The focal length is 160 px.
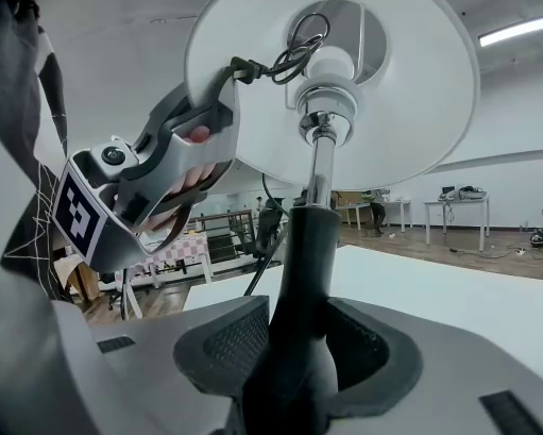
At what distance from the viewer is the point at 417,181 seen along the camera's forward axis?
304.1 centimetres

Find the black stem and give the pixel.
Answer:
(302,270)

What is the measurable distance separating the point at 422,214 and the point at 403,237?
45.34 inches

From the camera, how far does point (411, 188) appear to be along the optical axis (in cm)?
320.6

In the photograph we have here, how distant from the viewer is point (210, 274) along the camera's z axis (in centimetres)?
257.9

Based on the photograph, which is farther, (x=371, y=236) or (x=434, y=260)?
(x=371, y=236)

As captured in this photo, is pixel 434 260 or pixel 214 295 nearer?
pixel 214 295

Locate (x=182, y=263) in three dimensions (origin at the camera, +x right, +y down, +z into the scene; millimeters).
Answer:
(-1553, 774, 2615)

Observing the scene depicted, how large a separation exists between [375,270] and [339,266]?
0.385ft

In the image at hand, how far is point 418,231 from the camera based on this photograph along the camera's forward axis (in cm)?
280.0

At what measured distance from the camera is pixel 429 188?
2.738m

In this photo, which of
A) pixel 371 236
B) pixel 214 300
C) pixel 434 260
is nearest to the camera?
pixel 214 300

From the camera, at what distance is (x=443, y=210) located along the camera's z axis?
217.4 centimetres

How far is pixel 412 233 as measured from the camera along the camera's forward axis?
9.123ft

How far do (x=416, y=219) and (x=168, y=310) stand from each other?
17.441ft

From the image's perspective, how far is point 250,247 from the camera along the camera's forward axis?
91.81 inches

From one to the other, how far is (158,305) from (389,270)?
246.1 cm

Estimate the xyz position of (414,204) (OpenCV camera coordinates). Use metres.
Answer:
(3.678, -0.344, 3.171)
